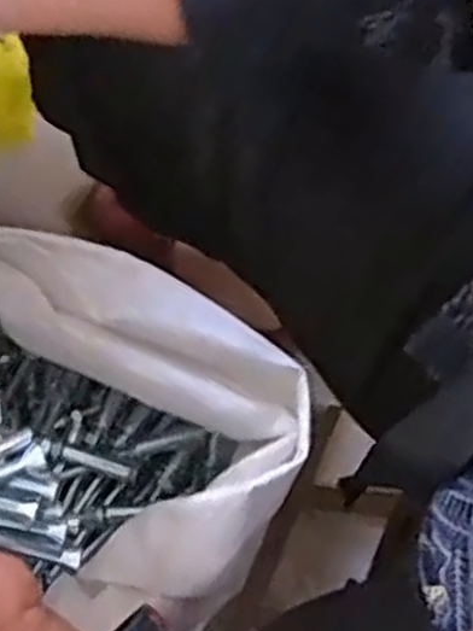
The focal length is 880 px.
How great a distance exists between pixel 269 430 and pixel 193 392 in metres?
0.043

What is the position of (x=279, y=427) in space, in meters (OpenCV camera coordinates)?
(0.020, 0.057, 0.453)

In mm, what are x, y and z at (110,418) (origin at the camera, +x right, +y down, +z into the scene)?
(-79, 64, 542)

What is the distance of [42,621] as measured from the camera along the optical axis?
0.932ft

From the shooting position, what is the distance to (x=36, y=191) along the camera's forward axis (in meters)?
0.802

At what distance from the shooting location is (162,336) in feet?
1.456

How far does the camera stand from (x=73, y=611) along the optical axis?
42.0cm

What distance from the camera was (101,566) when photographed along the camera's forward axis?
424mm

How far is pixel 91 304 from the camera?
0.444 m

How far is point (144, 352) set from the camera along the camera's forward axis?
0.445 metres

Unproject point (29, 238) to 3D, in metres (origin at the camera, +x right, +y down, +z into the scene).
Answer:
(-0.105, -0.039, 0.440)

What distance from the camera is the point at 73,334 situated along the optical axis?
44.5 cm

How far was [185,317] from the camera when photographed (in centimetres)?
44.1
